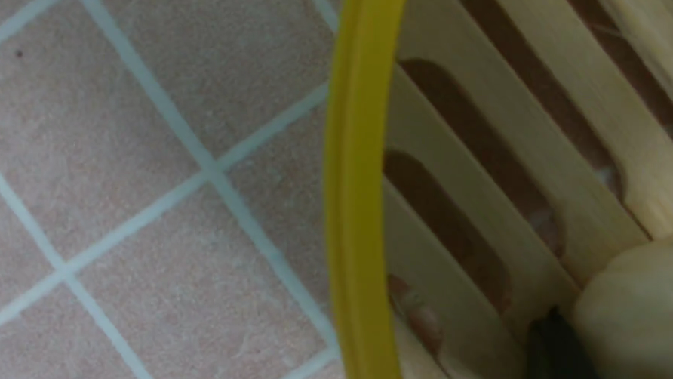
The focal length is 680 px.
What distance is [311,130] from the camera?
0.149m

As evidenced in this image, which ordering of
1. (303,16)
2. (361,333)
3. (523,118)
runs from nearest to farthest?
(361,333)
(523,118)
(303,16)

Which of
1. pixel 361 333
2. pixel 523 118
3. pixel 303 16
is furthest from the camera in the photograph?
pixel 303 16

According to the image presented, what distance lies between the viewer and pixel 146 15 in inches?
5.85

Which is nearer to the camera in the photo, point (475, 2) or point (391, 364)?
point (391, 364)

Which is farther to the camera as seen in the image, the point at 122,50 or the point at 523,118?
the point at 122,50

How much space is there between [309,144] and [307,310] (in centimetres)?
3.7

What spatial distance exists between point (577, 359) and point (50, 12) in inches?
4.94

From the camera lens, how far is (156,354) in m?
0.157

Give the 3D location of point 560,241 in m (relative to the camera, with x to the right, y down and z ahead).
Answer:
(0.040, 0.009, 0.120)

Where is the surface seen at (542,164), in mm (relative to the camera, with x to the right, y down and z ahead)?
(36, -4, 118)

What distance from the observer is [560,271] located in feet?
0.387

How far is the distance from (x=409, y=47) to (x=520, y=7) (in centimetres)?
2.0

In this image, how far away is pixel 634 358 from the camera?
0.092m

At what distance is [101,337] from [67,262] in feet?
0.061

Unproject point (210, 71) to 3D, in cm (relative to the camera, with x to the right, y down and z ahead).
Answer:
(-2.7, -2.5, 14.9)

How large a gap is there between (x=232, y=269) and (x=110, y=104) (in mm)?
45

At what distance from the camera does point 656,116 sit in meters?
0.120

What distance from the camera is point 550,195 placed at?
0.118 metres

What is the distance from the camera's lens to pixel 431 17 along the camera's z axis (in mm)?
116

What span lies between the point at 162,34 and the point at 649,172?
3.99 inches

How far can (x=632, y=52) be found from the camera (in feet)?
0.388
